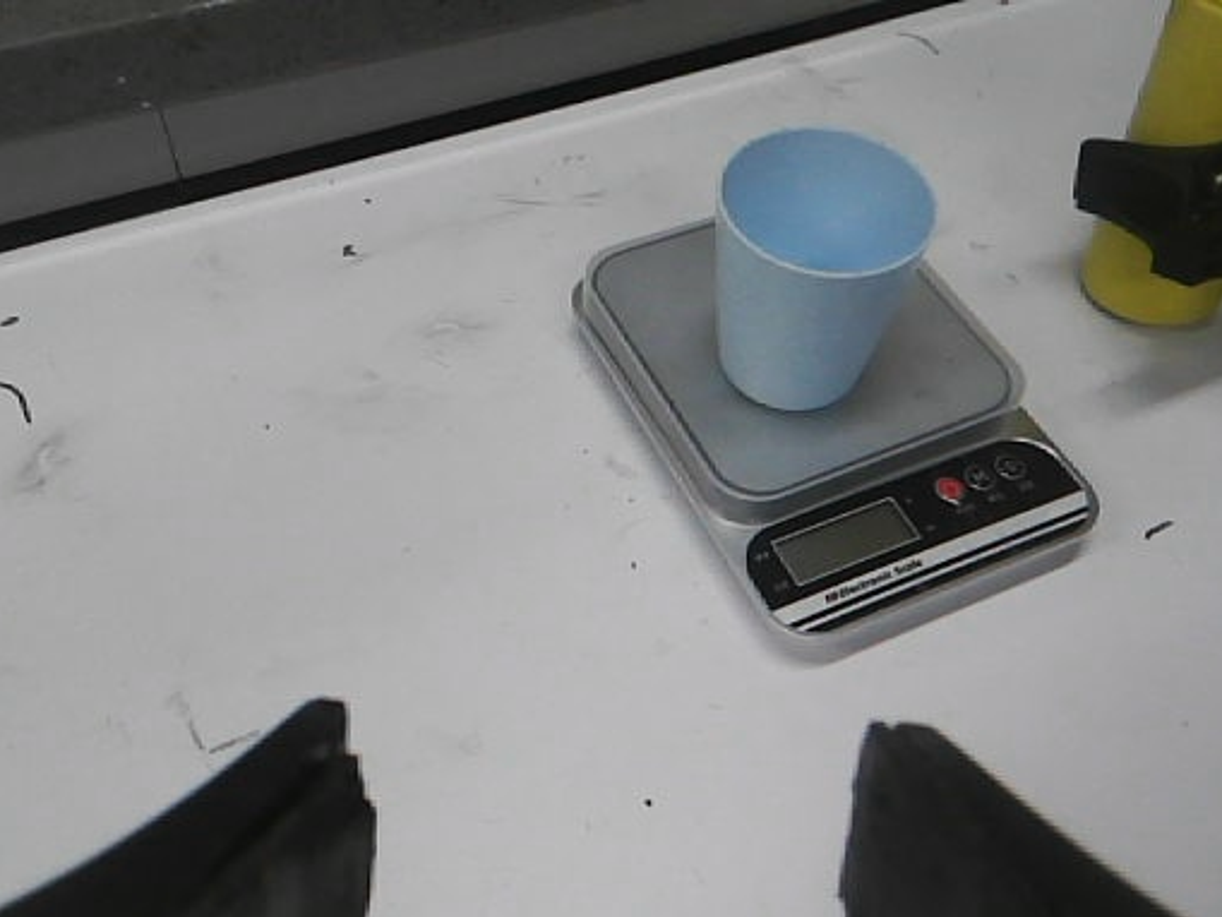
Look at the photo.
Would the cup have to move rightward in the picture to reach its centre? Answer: no
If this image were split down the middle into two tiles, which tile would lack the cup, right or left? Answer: left
